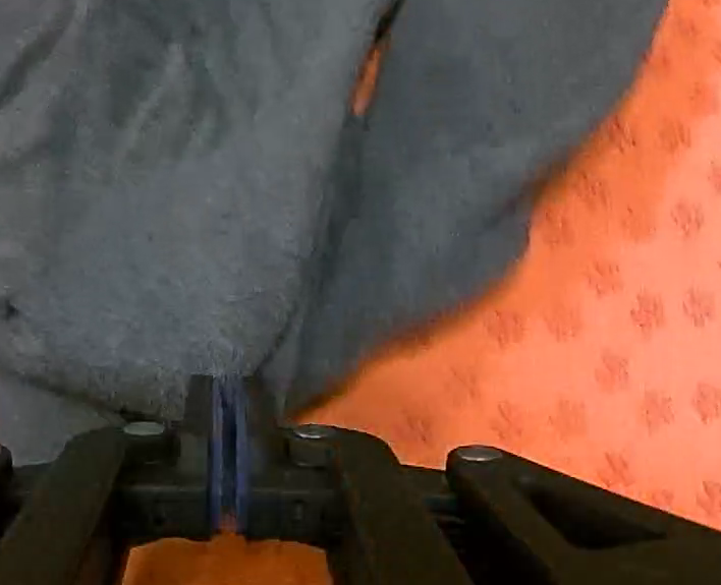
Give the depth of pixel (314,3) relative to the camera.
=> 0.242 m
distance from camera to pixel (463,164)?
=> 0.221 m
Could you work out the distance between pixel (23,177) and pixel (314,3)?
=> 0.113 m
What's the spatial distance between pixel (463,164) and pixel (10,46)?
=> 0.171 m
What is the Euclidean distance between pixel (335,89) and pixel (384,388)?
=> 0.090 m
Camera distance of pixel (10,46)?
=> 0.250 m
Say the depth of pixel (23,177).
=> 0.222 m
